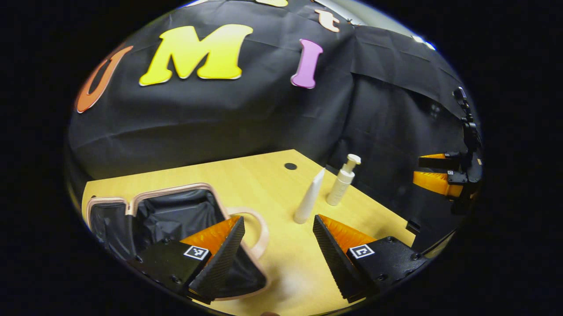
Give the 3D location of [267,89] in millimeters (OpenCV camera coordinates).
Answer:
(-53, -315, 481)

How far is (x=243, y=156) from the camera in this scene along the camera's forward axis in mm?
586

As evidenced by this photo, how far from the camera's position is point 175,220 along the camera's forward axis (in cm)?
21.5

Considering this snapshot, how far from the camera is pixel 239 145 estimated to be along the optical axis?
548mm

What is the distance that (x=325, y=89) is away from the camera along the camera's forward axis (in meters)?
0.650

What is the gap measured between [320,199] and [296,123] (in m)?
0.423

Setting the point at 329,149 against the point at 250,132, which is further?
the point at 329,149

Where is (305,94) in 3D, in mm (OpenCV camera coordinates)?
(118, -361, 596)

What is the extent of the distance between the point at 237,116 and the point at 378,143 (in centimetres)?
83.0

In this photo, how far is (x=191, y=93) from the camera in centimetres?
32.6

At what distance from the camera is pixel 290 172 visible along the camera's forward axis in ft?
1.788

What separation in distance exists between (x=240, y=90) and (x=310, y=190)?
0.434 m

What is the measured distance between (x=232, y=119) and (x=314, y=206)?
0.437m

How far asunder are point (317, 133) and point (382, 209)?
574mm

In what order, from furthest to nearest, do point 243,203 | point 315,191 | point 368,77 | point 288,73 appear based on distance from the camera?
point 368,77 → point 288,73 → point 243,203 → point 315,191

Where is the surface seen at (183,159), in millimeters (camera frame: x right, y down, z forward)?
(-361, -1, 423)

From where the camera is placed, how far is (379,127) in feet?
2.212

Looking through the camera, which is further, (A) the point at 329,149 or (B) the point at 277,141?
(A) the point at 329,149

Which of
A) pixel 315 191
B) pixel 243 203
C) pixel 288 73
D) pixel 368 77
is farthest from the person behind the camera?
pixel 368 77

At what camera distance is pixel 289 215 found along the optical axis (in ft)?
1.135

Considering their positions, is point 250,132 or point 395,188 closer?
point 250,132

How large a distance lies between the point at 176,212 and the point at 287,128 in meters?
0.582

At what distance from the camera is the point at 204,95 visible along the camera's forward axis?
359 mm
